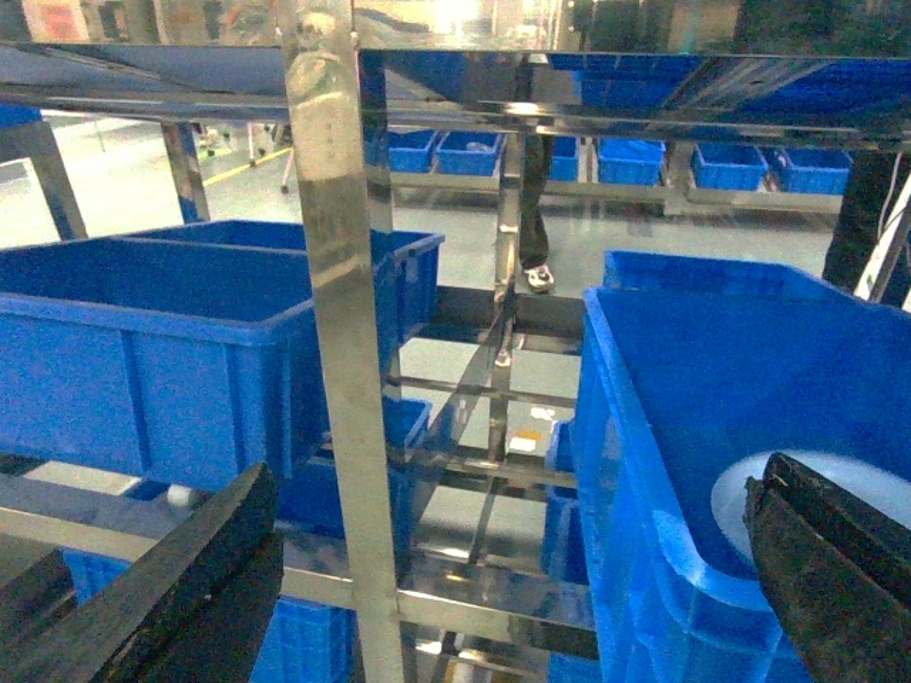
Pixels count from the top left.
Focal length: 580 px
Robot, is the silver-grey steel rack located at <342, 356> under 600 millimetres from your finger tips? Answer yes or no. yes
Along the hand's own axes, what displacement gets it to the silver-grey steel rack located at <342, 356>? 82 millimetres left / 105 millimetres down / 220 millimetres forward
